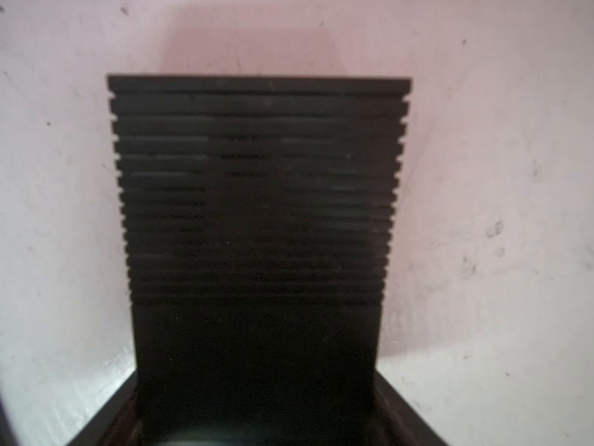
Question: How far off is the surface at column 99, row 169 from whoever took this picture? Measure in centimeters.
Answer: 7.5 centimeters

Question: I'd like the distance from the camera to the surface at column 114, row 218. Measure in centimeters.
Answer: 8.0 centimeters

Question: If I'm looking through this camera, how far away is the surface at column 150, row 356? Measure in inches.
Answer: 2.6 inches

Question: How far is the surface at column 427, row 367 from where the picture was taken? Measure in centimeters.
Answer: 11.5 centimeters

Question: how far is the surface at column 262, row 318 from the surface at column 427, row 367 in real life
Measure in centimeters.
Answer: 8.0 centimeters

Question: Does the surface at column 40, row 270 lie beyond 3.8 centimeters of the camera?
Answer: yep

